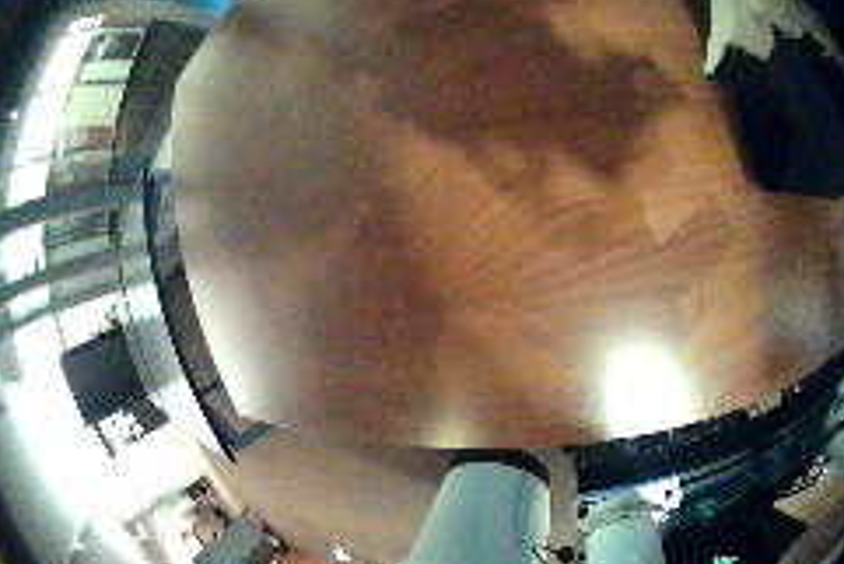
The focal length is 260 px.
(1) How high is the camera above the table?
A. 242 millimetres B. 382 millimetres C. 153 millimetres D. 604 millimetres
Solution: C. 153 millimetres
